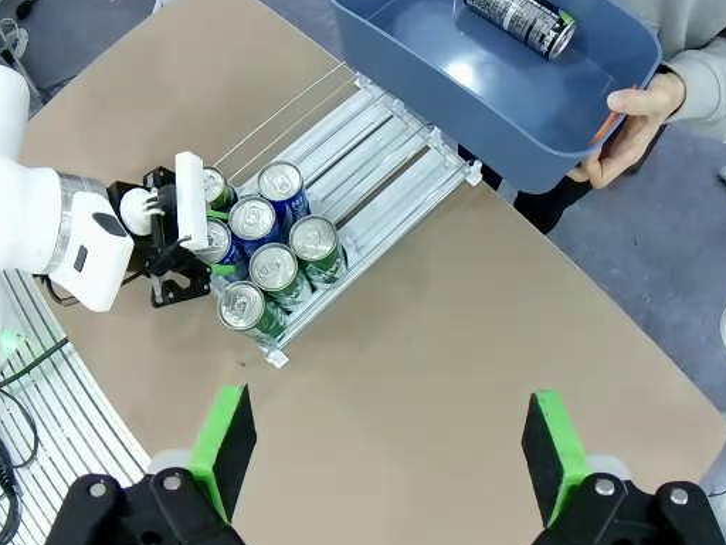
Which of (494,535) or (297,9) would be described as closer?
(494,535)

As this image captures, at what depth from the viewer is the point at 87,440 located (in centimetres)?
75.8

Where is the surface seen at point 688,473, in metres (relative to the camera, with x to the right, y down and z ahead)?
(0.448, 0.284, 0.568)

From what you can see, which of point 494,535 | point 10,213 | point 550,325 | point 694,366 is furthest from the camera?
point 694,366

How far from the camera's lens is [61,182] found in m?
0.35

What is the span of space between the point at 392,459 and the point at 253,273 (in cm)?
28.6

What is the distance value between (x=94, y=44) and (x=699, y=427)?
245.0 cm

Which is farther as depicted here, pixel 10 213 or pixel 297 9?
pixel 297 9

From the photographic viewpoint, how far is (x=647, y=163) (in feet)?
5.39

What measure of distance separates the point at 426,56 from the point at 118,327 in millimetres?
545

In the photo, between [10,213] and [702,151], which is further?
[702,151]

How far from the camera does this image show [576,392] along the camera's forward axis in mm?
611

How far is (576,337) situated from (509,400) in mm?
124

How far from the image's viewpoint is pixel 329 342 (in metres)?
0.65

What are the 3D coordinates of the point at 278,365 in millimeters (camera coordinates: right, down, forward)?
(-107, 118, 633)

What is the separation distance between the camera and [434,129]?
2.317 ft

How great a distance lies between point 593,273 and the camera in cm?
155.6

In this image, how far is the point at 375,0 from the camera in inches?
20.13

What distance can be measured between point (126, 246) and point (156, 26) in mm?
666

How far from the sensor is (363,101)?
732 millimetres

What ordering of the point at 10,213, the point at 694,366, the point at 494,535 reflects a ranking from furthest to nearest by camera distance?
the point at 694,366, the point at 494,535, the point at 10,213

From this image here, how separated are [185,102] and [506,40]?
1.683 ft

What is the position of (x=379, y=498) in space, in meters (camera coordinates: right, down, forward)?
(0.019, 0.282, 0.593)
